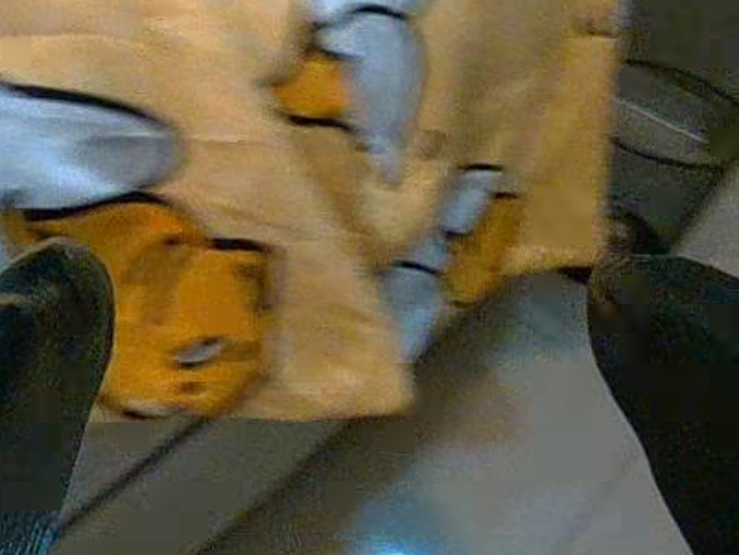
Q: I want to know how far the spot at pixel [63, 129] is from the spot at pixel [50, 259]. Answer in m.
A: Roughly 0.244 m
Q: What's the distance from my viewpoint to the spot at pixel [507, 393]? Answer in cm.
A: Roughly 95.5 cm
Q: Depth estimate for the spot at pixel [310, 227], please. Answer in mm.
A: Roughly 367 mm
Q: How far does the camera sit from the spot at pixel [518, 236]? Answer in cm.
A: Roughly 76.5 cm
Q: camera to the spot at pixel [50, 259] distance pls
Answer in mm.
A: Roughly 93 mm
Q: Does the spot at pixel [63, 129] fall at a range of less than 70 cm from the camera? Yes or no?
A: Yes
